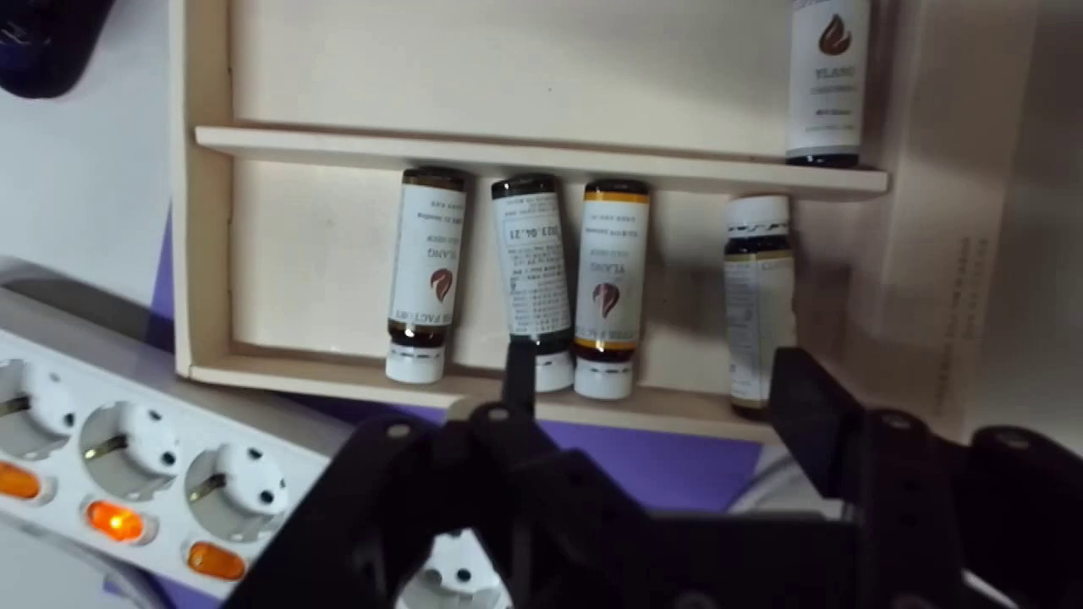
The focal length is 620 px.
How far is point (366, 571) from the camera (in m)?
0.089
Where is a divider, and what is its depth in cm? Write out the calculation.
Pixel: (541, 160)
Endpoints: (195, 141), (889, 187)
Size in the image = sqrt((889 - 195)^2 + (187 - 141)^2) = 696 px
True size ≈ 24.2 cm
Distance from the camera = focal length * true size / size in the image = 620 * 24.2 / 696 = 21.6 cm
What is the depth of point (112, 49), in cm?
24.7
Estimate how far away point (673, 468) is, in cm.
25.3
